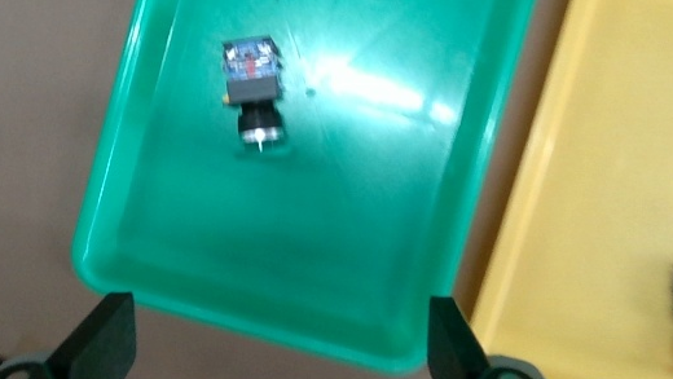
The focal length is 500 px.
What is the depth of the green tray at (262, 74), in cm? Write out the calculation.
Actual span ≈ 24.8 cm
Edge pixels: (129, 37), (494, 139)
Span in the image = √((494 - 129)² + (139 - 37)²) = 379 px
Depth = focal length · actual span / span in the image = 500 · 24.8 / 379 = 32.7 cm
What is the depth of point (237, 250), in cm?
35.6
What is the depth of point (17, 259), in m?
0.36
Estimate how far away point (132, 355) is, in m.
0.15
